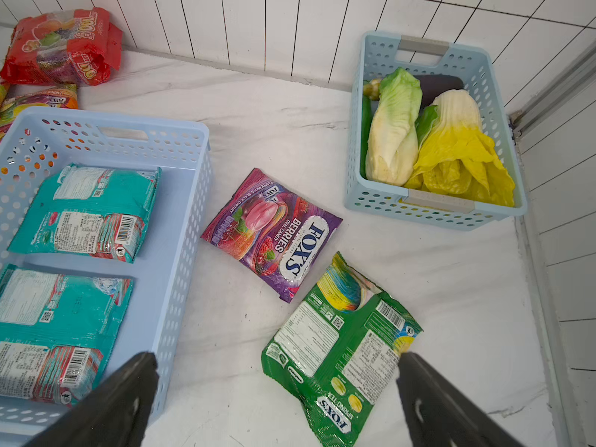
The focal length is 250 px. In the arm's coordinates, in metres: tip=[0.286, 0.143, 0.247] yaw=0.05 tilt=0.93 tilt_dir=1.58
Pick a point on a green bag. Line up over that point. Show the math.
Green bag: pixel (332, 352)
Spot straight below the gripper: (268, 362)
Error right in the picture ≈ 0.076 m
Error up in the picture ≈ 0.009 m
Picture right, in the arm's axes = (cos(yaw), sin(yaw)) = (cos(0.05), sin(0.05)) = (0.999, 0.050)
Picture up, in the arm's axes = (-sin(yaw), cos(yaw)) = (-0.050, 0.999)
Move = error right × picture right + error up × picture up = 0.076 × (0.999, 0.050) + 0.009 × (-0.050, 0.999) = (0.075, 0.013) m
Goal = tip + move = (0.286, 0.143) + (0.075, 0.013) = (0.361, 0.156) m
Length of the move = √(0.075² + 0.013²) = 0.076 m
Lined up already (within 0.02 m)? 0.076 ≥ 0.02, so no
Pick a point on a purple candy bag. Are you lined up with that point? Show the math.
Purple candy bag: pixel (273, 230)
Spot straight below the gripper: (268, 362)
Error right in the picture ≈ 0.003 m
Error up in the picture ≈ 0.149 m
Picture right, in the arm's axes = (cos(yaw), sin(yaw)) = (cos(0.05), sin(0.05)) = (0.999, 0.050)
Picture up, in the arm's axes = (-sin(yaw), cos(yaw)) = (-0.050, 0.999)
Move = error right × picture right + error up × picture up = 0.003 × (0.999, 0.050) + 0.149 × (-0.050, 0.999) = (-0.004, 0.149) m
Goal = tip + move = (0.286, 0.143) + (-0.004, 0.149) = (0.282, 0.292) m
Length of the move = √((-0.004)² + 0.149²) = 0.149 m
Lined up (within 0.02 m)? 0.149 ≥ 0.02, so no
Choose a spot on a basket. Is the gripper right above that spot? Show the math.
Basket: pixel (374, 197)
Spot straight below the gripper: (268, 362)
Error right in the picture ≈ 0.140 m
Error up in the picture ≈ 0.185 m
Picture right, in the arm's axes = (cos(yaw), sin(yaw)) = (cos(0.05), sin(0.05)) = (0.999, 0.050)
Picture up, in the arm's axes = (-sin(yaw), cos(yaw)) = (-0.050, 0.999)
Move = error right × picture right + error up × picture up = 0.140 × (0.999, 0.050) + 0.185 × (-0.050, 0.999) = (0.131, 0.192) m
Goal = tip + move = (0.286, 0.143) + (0.131, 0.192) = (0.417, 0.335) m
Length of the move = √(0.131² + 0.192²) = 0.232 m
Lined up (within 0.02 m)? 0.232 ≥ 0.02, so no
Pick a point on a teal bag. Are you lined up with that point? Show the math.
Teal bag: pixel (91, 205)
Spot straight below the gripper: (268, 362)
Error right in the picture ≈ -0.240 m
Error up in the picture ≈ 0.172 m
Picture right, in the arm's axes = (cos(yaw), sin(yaw)) = (cos(0.05), sin(0.05)) = (0.999, 0.050)
Picture up, in the arm's axes = (-sin(yaw), cos(yaw)) = (-0.050, 0.999)
Move = error right × picture right + error up × picture up = -0.240 × (0.999, 0.050) + 0.172 × (-0.050, 0.999) = (-0.248, 0.160) m
Goal = tip + move = (0.286, 0.143) + (-0.248, 0.160) = (0.038, 0.303) m
Length of the move = √((-0.248)² + 0.160²) = 0.295 m
Lined up (within 0.02 m)? 0.295 ≥ 0.02, so no
